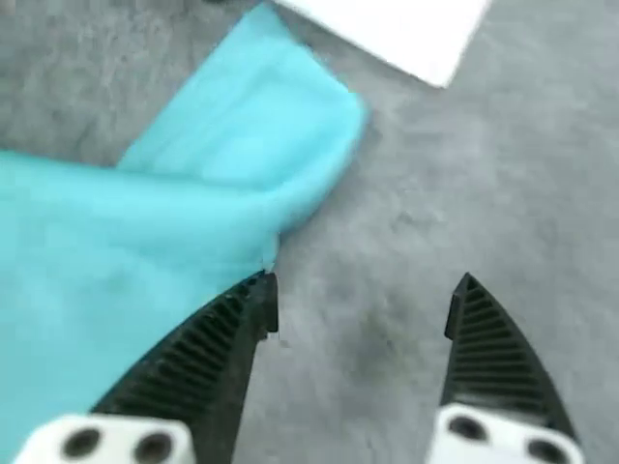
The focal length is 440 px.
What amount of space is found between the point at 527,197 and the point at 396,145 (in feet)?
0.171

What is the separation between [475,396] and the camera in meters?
0.084

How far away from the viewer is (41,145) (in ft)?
0.514

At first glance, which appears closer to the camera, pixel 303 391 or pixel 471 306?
pixel 471 306

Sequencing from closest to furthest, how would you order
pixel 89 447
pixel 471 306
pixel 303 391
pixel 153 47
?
pixel 89 447 < pixel 471 306 < pixel 153 47 < pixel 303 391

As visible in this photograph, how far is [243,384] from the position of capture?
0.106m

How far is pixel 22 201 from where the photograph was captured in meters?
0.157

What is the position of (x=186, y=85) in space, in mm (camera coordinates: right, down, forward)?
(-41, -48, 152)

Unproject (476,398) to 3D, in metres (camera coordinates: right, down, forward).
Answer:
(0.033, 0.033, 0.084)

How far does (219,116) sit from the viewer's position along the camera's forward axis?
0.506 ft

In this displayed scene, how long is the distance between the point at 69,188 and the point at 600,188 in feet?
0.625

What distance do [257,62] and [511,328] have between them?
0.112m

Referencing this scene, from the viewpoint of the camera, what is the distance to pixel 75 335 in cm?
17.1

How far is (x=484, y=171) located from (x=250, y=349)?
0.104 m

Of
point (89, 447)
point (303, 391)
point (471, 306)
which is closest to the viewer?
point (89, 447)

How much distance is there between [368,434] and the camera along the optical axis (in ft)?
0.593

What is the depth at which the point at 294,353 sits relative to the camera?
0.172 meters

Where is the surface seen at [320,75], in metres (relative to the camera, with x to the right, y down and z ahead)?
(0.006, -0.051, 0.150)

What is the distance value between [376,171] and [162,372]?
10.1 cm

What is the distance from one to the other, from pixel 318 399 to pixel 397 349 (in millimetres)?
38

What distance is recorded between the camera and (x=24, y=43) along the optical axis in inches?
5.85

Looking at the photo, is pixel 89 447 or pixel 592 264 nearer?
pixel 89 447
